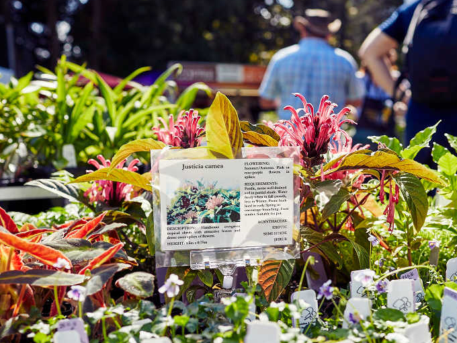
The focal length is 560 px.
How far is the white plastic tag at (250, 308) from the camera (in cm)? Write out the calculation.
Edges: (244, 293), (253, 321)
Real size ≈ 4.7 cm
Size in pixels = √((253 − 244)² + (321 − 293)²) = 29 px
Depth = focal length × real size / size in pixels = 560 × 4.7 / 29 = 90.8 cm
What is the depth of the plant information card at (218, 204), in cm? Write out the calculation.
Edges: (159, 205), (296, 203)
Real size ≈ 24.5 cm
Size in pixels = √((296 − 159)² + (205 − 203)²) = 137 px
Depth = focal length × real size / size in pixels = 560 × 24.5 / 137 = 100.1 cm
